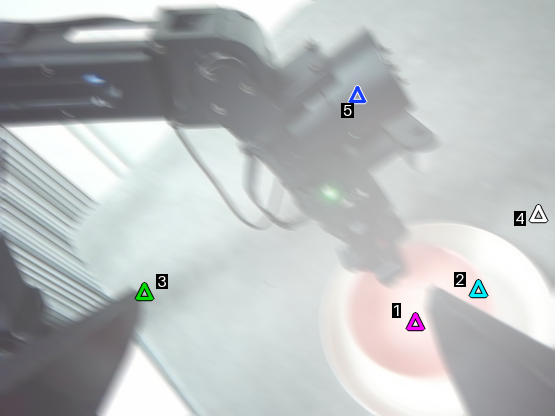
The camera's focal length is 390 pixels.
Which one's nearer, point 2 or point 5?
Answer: Pretty sure it's point 5.
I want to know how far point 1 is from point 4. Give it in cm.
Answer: Just about 16.8 cm.
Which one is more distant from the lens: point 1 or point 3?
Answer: My answer is point 3.
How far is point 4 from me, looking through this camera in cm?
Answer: Looks like 39.6 cm.
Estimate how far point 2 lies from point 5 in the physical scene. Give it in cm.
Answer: 19.9 cm
